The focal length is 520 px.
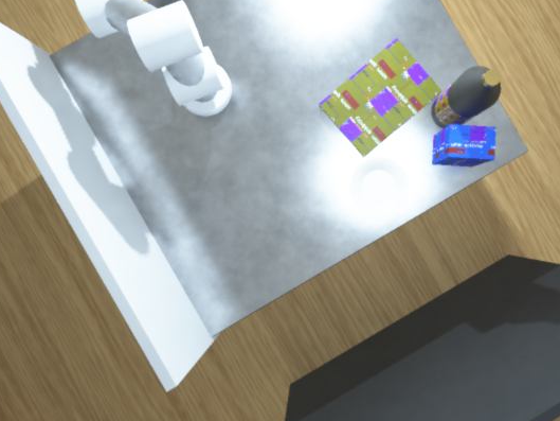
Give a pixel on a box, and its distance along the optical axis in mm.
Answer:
[464, 145], 1081 mm

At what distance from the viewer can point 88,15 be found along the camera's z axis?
40.26 inches

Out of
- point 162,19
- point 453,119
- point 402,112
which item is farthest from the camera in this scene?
point 402,112

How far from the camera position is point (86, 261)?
76.73 inches

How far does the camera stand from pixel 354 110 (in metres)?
1.23

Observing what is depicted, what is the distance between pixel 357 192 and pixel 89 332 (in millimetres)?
1210

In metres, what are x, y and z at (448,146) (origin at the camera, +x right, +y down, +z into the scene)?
(0.360, -0.136, 1.090)

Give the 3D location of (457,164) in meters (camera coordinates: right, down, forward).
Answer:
(0.423, -0.109, 1.211)

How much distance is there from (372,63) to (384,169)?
25.4 centimetres

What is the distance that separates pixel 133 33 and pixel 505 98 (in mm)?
1421

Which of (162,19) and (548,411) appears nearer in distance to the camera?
(548,411)

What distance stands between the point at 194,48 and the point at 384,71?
0.49m

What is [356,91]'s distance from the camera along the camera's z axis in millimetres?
1233

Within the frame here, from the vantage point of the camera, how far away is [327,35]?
1.26 meters

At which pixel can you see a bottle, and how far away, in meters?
(467,97), 0.994 meters

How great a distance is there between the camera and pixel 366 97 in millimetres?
1231

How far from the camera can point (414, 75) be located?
122.4 cm

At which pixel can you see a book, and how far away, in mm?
(380, 98), 1229 mm

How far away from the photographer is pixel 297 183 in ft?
4.14

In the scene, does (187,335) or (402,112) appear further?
(402,112)
